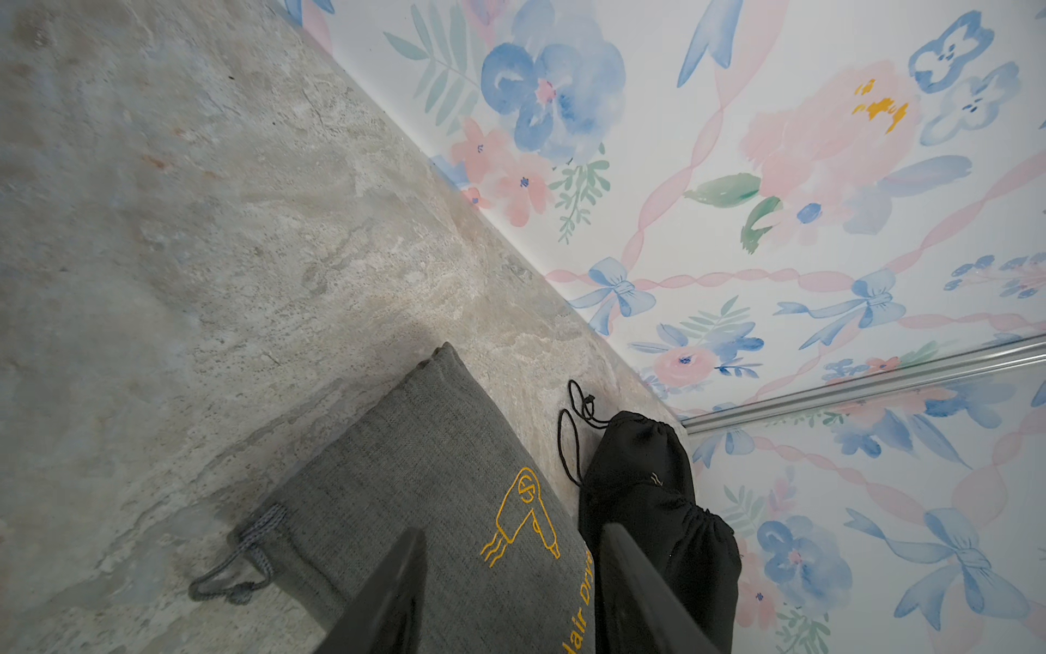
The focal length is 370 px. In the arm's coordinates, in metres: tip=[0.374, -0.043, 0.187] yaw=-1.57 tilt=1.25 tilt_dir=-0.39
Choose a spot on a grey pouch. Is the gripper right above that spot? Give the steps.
Grey pouch: at (431, 486)
Going straight down, the gripper lands at: (279, 568)
Offset right in the picture ≈ 0.069 m
Offset up in the picture ≈ 0.045 m
Picture right, in the arm's axes = (cos(yaw), sin(yaw)) = (cos(-1.57), sin(-1.57)) = (0.001, -1.000)
Picture up, in the arm's axes = (-sin(yaw), cos(yaw)) = (1.000, 0.001)
Move = offset right · picture right + offset up · picture up = 0.069 · (0.001, -1.000) + 0.045 · (1.000, 0.001) = (0.045, -0.069) m
Goal = tip + move = (0.374, -0.043) + (0.045, -0.069) = (0.419, -0.112) m
Length of the move = √(0.045² + (-0.069)²) = 0.082 m
Lined up (within 0.02 m)? 0.082 ≥ 0.02, so no
